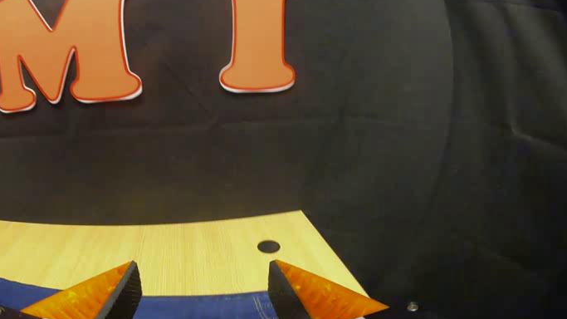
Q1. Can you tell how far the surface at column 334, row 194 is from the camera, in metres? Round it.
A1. 0.68 metres

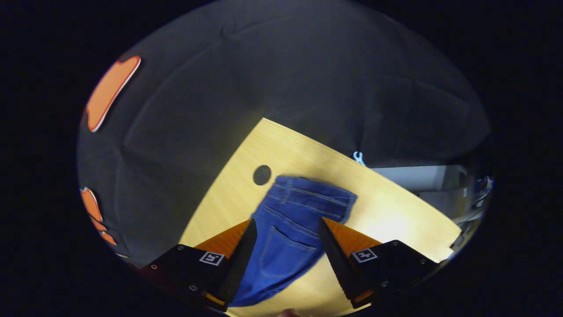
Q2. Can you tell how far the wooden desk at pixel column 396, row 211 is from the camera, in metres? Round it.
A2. 0.16 metres

